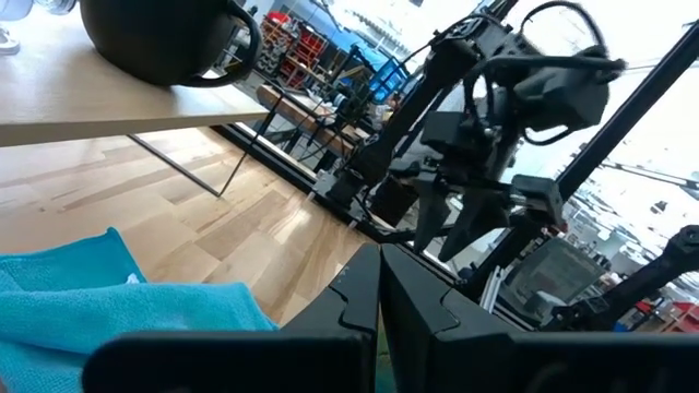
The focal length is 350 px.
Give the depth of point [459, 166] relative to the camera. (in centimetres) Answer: roughly 37.9cm
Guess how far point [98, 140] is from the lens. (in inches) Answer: roughly 18.0in
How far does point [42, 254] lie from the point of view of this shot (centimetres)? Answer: roughly 26.6cm
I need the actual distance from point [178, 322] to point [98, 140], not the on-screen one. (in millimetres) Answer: roughly 317mm
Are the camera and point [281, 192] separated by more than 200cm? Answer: no
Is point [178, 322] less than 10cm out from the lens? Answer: no
